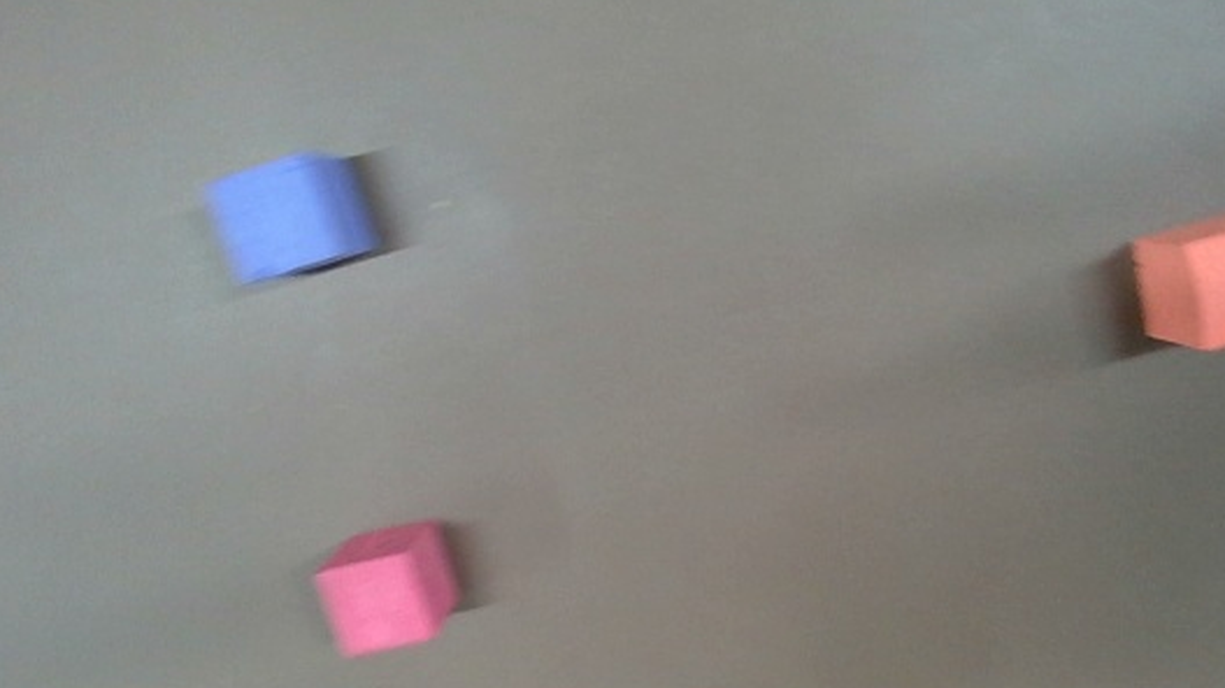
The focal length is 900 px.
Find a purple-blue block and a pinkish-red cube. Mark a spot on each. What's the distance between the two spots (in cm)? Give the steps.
Purple-blue block: pixel (291, 217), depth: about 50.2 cm
Pinkish-red cube: pixel (389, 591), depth: about 55.7 cm
Gap in the image plane: about 22.3 cm
Depth gap = 55.7 - 50.2 = 5.5 cm
Distance = sqrt(gap in the image plane^2 + depth gap^2) = sqrt(22.3^2 + 5.5^2) = 23.0 cm
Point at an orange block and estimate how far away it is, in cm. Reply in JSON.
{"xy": [1216, 277], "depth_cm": 49.2}
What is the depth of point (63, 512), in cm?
61.2
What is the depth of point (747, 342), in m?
0.57
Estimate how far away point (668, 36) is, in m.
0.53
